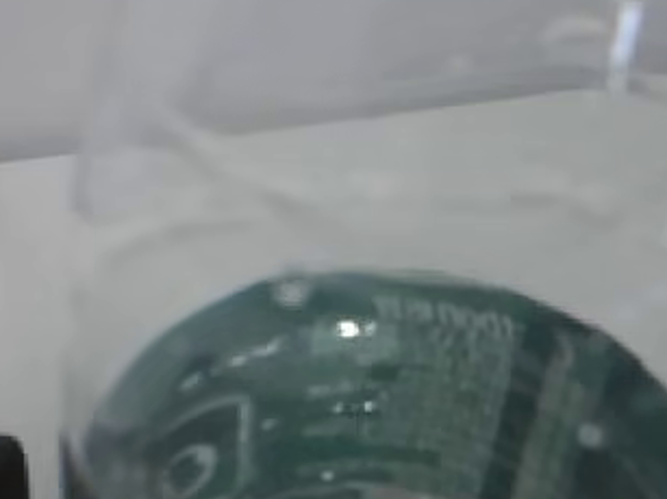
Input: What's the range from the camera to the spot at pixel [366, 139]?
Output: 33.3 centimetres
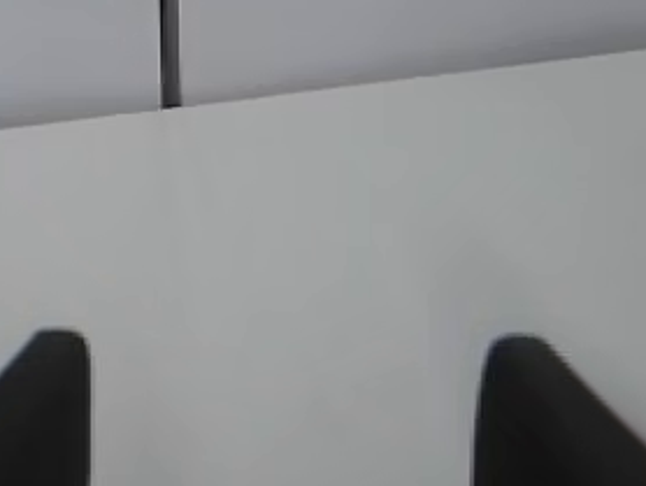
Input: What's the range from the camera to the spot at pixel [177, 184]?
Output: 45.4 centimetres
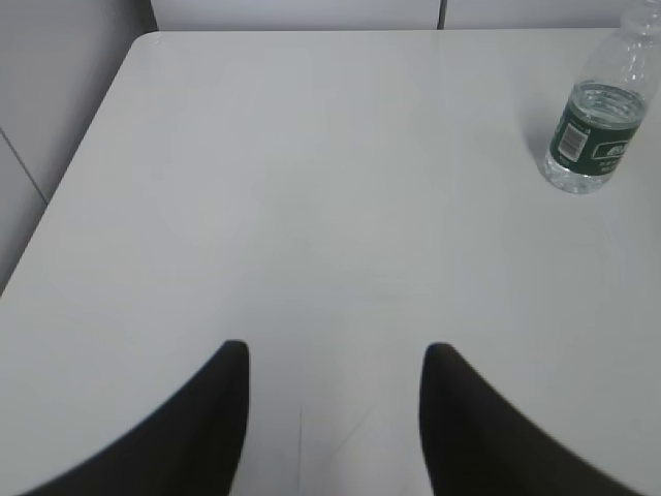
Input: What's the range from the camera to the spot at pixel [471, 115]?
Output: 55.2 centimetres
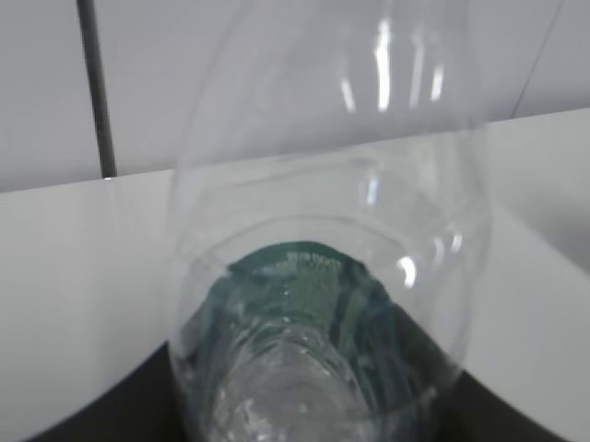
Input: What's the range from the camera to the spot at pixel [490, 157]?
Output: 37.8 centimetres
